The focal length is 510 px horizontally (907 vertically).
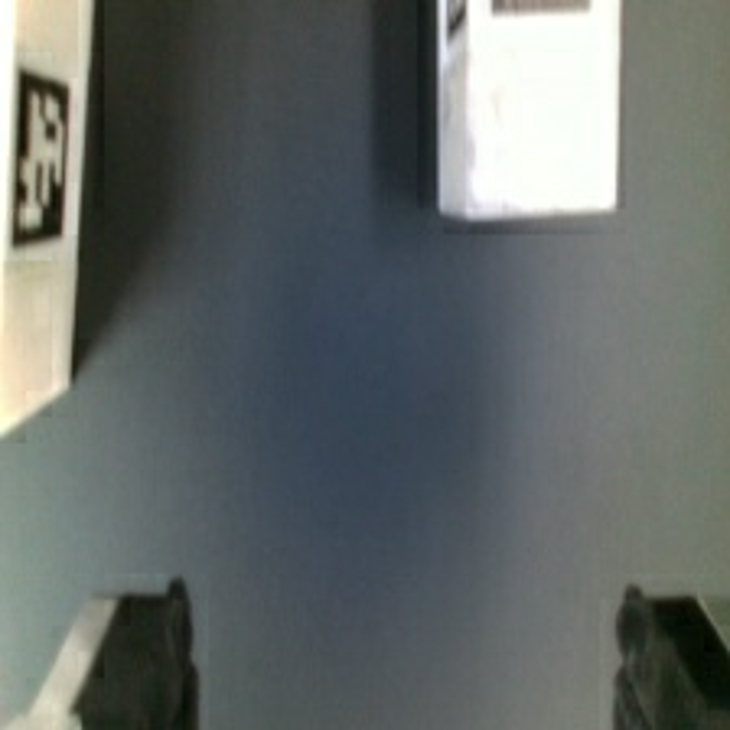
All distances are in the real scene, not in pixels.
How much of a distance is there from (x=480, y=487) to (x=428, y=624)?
2.7 centimetres

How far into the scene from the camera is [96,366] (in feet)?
0.438

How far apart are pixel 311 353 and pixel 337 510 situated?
2.6cm

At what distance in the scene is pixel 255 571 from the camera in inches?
5.53

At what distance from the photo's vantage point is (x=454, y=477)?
142mm

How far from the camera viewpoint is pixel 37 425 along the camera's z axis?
13.4 centimetres

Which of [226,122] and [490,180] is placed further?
[226,122]

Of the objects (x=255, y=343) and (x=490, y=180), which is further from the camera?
(x=255, y=343)

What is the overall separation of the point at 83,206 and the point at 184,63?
32 mm

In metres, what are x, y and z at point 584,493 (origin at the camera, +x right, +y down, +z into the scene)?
(0.060, 0.021, 0.144)

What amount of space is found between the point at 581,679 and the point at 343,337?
0.088m

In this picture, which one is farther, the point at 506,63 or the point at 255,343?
the point at 255,343

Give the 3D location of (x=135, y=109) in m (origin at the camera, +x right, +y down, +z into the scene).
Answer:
(-0.058, -0.035, 0.129)

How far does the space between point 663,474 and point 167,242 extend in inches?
5.46

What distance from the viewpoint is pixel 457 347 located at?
0.139 metres

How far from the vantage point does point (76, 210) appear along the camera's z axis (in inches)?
4.96

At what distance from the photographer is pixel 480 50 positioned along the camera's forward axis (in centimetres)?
10.3

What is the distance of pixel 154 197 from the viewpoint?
13.1 cm

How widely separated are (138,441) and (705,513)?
15.7cm

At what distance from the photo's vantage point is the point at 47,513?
13.6 cm

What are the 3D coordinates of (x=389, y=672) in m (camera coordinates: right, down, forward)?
(0.005, 0.050, 0.147)
